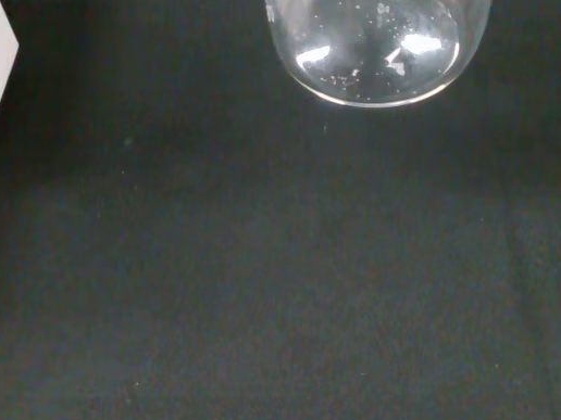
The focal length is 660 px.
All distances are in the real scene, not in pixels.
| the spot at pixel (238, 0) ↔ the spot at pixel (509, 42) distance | 16.6 cm |
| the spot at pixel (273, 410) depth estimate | 29.0 cm |
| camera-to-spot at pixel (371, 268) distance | 32.1 cm |
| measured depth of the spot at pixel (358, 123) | 36.4 cm |
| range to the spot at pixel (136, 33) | 41.1 cm |
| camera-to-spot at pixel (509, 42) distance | 38.6 cm |
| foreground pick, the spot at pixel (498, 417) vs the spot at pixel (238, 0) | the spot at pixel (498, 417) |
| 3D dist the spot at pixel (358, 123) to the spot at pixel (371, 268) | 8.8 cm |
